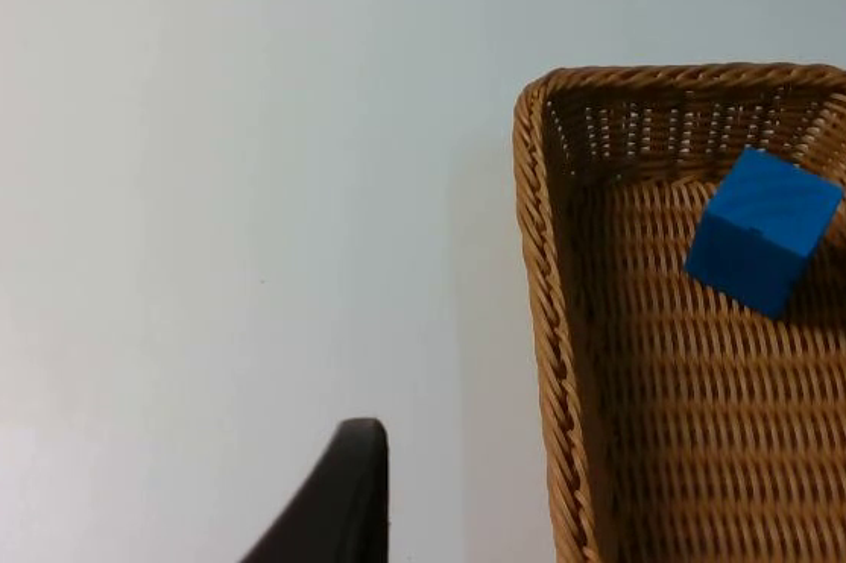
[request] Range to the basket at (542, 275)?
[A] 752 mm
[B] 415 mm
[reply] B
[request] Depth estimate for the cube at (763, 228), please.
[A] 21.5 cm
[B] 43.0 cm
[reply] B
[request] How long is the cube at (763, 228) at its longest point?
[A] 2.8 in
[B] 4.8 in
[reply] A
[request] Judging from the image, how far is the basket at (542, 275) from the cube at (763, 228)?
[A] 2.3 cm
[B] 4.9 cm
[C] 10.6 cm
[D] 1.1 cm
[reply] C
